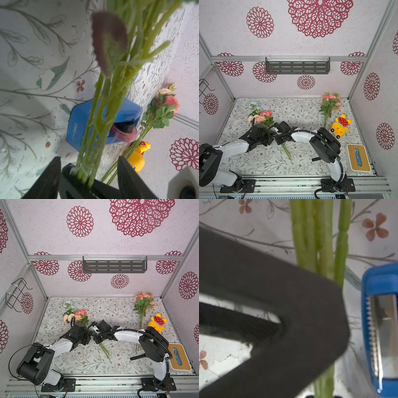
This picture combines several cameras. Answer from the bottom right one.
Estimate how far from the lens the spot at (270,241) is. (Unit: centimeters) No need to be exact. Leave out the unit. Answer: 14
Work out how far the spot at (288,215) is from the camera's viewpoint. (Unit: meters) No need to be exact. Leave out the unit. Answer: 0.13
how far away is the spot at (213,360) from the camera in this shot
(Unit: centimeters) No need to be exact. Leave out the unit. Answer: 16
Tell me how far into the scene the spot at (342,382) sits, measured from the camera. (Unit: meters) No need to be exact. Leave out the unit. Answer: 0.12
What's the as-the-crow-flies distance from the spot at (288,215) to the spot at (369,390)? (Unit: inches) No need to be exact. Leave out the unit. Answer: 4
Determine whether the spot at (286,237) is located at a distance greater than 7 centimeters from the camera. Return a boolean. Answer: true
